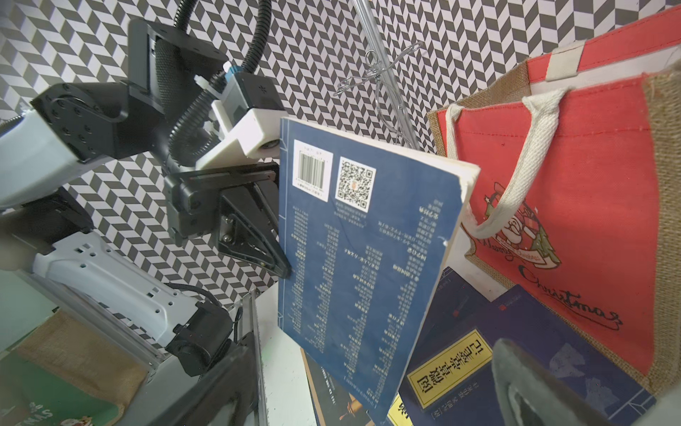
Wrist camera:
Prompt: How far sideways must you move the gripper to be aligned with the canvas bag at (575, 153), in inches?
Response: Right 5.8 inches.

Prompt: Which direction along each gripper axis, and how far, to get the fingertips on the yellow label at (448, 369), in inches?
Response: Right 3.8 inches; down 5.9 inches; forward 3.7 inches.

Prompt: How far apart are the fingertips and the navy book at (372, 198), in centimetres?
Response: 7.4 centimetres.

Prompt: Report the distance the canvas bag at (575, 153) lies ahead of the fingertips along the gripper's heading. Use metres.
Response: 0.101 metres.

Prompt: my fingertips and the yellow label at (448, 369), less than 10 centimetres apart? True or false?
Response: False.

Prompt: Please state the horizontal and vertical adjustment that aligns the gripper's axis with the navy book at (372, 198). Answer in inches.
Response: Right 0.4 inches; up 1.5 inches.

